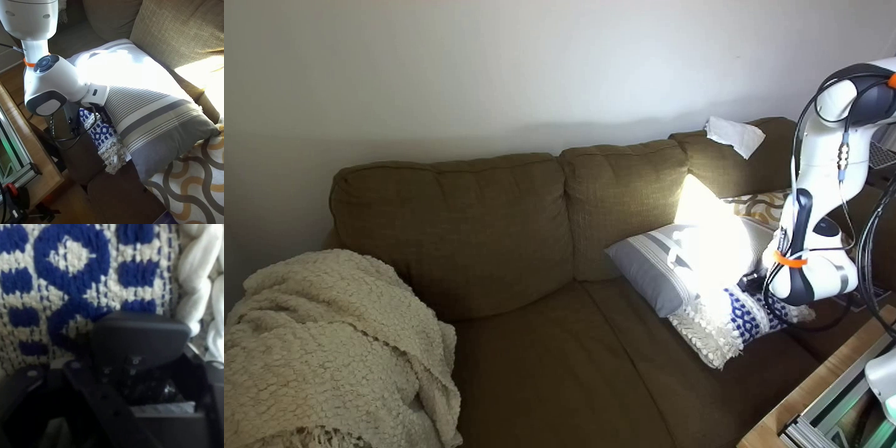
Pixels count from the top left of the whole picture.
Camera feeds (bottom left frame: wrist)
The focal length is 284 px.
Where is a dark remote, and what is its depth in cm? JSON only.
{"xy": [141, 335], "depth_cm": 13.5}
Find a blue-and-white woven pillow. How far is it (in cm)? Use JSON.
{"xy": [72, 254], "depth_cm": 14.6}
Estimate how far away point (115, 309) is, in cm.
15.5
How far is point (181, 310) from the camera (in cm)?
14.4
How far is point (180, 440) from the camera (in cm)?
8.6
